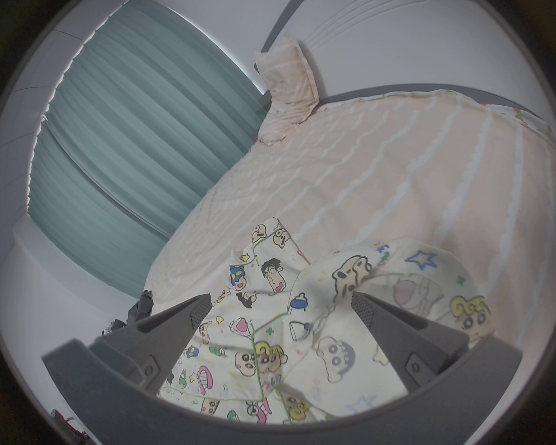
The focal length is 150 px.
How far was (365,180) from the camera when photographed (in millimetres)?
214

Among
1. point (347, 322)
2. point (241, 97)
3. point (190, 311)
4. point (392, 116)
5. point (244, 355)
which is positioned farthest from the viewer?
point (241, 97)

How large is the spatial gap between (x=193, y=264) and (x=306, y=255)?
1.376 feet

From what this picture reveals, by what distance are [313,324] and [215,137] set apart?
148.1 centimetres

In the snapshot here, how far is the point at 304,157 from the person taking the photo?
0.384m

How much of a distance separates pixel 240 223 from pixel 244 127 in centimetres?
126.7

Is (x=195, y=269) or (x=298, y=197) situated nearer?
(x=298, y=197)

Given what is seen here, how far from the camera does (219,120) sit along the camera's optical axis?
1.115 m

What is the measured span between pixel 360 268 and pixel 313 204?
156 mm

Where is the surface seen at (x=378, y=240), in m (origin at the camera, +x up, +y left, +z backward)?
(-0.020, -0.116, -0.152)

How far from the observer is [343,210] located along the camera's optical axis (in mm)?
210

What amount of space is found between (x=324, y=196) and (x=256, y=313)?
212 millimetres

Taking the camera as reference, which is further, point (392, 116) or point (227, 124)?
point (227, 124)

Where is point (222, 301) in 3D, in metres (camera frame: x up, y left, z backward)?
(-0.143, 0.099, -0.243)

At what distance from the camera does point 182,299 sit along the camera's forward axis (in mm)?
362

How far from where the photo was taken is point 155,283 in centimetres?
72.6

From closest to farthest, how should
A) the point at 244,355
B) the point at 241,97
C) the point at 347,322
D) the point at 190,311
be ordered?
the point at 190,311 < the point at 347,322 < the point at 244,355 < the point at 241,97

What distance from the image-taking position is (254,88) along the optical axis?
107.8cm

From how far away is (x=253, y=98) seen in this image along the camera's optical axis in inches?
44.55

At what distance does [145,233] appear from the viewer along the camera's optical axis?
1.324 metres

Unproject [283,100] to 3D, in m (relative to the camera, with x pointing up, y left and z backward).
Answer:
(0.650, -0.031, -0.661)

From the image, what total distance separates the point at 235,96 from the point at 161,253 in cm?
154.7

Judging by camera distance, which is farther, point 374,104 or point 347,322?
point 374,104
